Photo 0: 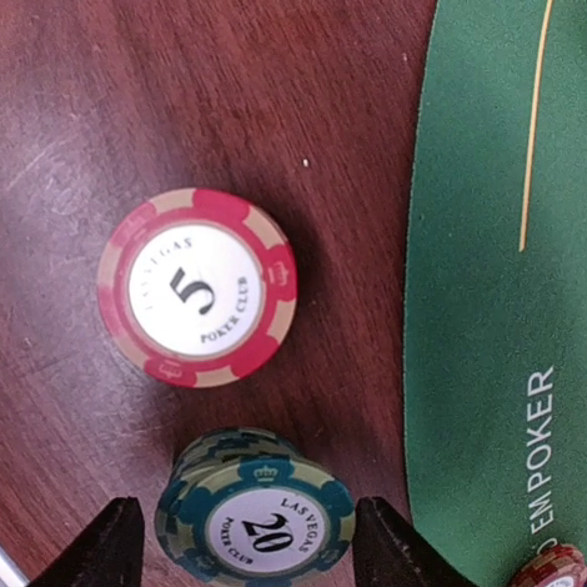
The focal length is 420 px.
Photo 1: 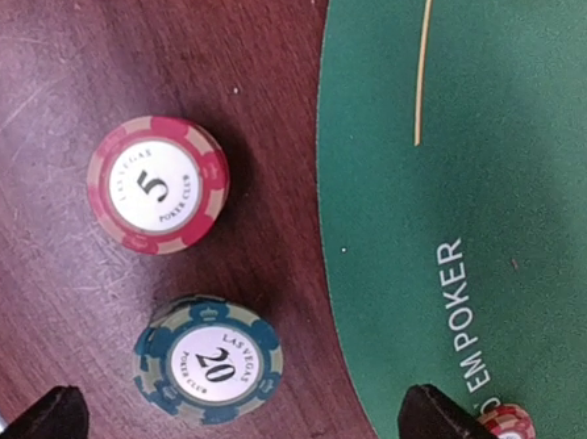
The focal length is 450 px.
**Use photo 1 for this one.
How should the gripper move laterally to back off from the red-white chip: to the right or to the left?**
right

